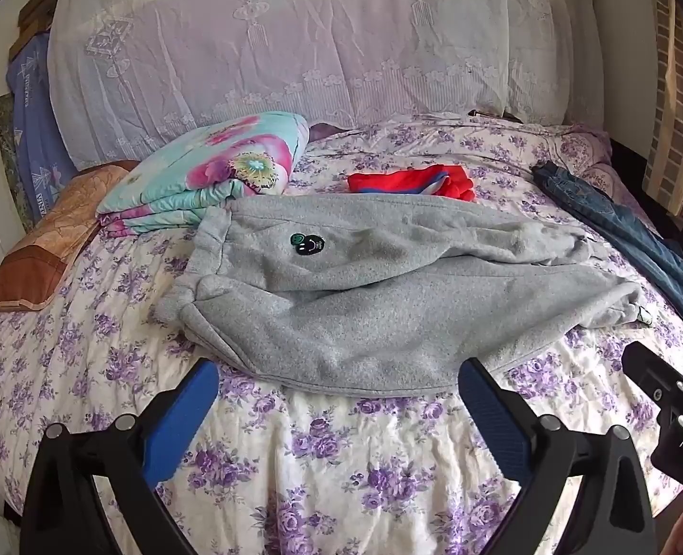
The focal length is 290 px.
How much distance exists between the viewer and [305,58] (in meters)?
0.627

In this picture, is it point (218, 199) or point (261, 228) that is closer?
point (261, 228)

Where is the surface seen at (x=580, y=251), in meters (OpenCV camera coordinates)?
(0.400, -0.044, 0.368)

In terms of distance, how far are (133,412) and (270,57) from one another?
2.740ft

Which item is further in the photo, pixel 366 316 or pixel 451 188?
pixel 451 188

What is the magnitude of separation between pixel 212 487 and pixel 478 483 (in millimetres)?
217

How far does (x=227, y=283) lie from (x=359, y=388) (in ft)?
0.616

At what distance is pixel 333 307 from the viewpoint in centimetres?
32.6

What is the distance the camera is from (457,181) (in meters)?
0.482

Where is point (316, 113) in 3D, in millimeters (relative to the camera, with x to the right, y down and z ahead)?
(-72, -473, 750)

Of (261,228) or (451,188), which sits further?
(451,188)

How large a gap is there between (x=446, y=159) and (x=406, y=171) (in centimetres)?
18.9

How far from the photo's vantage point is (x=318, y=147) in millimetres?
773

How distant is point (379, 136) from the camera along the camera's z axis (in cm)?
71.1

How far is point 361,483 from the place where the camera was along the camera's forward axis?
0.193 meters

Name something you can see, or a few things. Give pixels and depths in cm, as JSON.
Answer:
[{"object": "red garment", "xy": [412, 182], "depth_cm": 53.5}, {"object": "bedspread", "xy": [340, 468], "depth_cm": 20.5}, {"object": "folded quilt", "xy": [216, 172], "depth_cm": 44.8}]

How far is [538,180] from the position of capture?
1.908ft

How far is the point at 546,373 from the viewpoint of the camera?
0.800 feet
